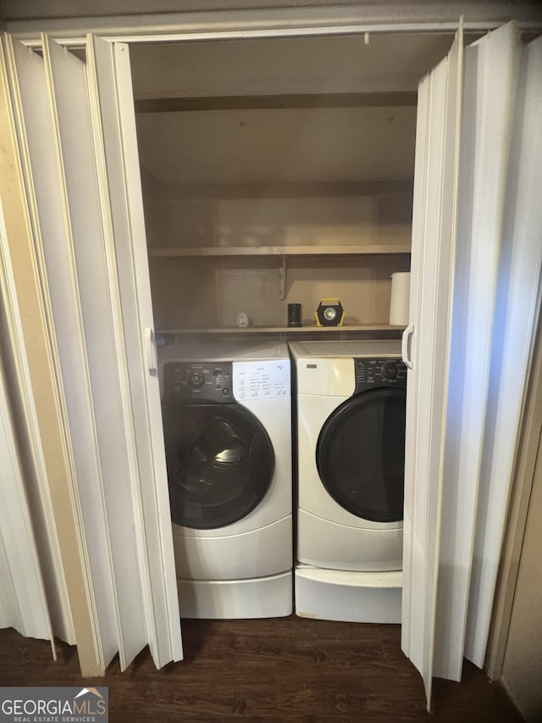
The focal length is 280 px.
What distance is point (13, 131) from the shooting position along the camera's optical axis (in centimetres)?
69

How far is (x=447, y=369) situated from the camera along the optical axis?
0.78 meters

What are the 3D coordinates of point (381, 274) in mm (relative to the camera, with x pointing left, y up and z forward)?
(-673, 531, 1733)

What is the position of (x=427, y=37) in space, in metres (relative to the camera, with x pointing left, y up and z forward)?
(-0.38, 0.79, 0.70)

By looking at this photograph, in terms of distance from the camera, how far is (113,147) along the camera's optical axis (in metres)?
0.74

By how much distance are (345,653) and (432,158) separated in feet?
5.57

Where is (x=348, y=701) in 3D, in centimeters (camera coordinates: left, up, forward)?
(-26, -114, 96)

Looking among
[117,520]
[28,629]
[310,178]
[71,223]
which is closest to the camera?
[71,223]

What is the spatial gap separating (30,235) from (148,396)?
20.1 inches

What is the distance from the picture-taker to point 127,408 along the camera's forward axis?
84 centimetres

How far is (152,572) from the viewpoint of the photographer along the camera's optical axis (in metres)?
0.95

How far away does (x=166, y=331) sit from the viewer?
1592mm

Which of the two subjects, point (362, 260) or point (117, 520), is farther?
point (362, 260)

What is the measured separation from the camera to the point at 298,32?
69 cm

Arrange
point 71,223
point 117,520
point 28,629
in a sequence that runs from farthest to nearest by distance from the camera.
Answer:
point 28,629
point 117,520
point 71,223

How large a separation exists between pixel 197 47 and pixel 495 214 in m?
0.87

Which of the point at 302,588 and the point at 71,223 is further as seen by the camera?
the point at 302,588

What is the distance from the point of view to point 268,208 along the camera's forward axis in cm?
169

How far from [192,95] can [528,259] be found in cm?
108

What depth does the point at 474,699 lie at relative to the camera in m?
0.95

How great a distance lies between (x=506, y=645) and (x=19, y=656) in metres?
1.75

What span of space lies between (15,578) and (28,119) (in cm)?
146

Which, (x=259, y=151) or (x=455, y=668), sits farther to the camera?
(x=259, y=151)
